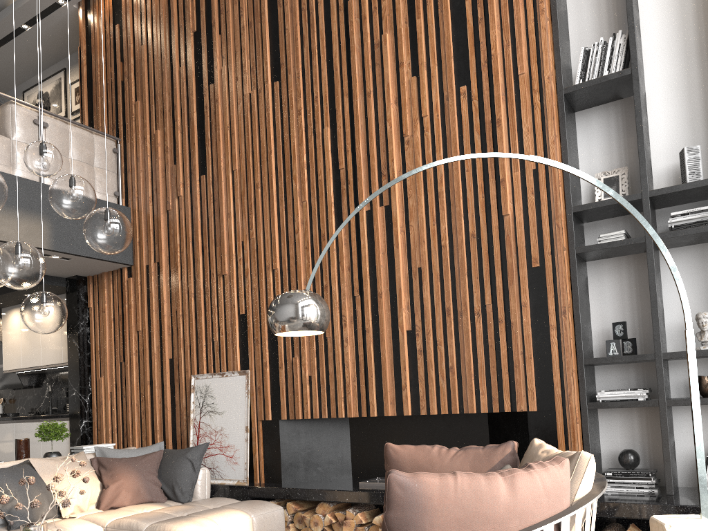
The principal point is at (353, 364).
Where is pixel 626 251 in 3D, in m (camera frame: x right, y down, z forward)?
(1.82, -0.75, 4.04)

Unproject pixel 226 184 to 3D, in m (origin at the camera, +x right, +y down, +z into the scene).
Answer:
(-1.17, -1.65, 5.56)

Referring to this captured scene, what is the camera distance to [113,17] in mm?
6508

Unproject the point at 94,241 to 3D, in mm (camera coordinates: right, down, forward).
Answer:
(-1301, -613, 3033)

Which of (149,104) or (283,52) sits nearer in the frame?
(283,52)

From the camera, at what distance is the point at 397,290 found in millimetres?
4540

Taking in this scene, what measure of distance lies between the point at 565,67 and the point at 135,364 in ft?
15.4

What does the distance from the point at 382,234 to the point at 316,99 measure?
4.41 feet

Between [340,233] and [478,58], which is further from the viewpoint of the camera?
[340,233]

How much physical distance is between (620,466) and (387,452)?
1.83 m

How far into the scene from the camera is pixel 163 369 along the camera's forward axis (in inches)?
233

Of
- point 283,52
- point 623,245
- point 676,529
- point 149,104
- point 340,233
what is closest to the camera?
point 676,529

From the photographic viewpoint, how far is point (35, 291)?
268 inches

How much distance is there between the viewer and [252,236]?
5.35 metres

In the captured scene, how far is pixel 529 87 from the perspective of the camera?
4.07m

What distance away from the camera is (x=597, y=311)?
14.0 ft

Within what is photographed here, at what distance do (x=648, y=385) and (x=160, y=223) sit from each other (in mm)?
4605

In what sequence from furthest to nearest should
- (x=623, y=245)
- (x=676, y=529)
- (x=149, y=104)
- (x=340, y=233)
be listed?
(x=149, y=104)
(x=340, y=233)
(x=623, y=245)
(x=676, y=529)

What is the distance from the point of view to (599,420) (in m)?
4.25

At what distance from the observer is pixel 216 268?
221 inches

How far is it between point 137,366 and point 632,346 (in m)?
4.61

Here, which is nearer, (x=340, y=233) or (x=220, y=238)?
(x=340, y=233)

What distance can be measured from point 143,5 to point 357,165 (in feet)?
11.2
